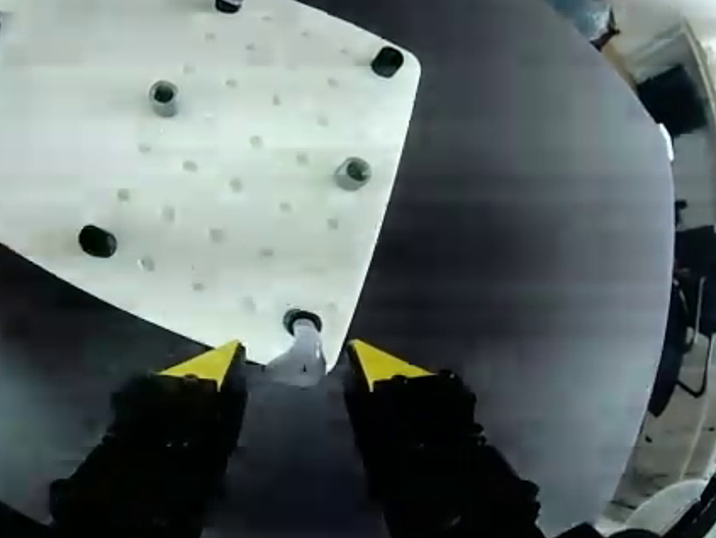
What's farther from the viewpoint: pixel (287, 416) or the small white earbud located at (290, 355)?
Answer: pixel (287, 416)
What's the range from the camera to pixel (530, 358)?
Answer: about 19.1 centimeters
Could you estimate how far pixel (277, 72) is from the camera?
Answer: about 13.4 centimeters
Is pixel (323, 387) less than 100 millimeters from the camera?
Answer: no
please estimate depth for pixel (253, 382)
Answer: about 13.4 centimeters
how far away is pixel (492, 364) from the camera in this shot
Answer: about 17.9 centimeters
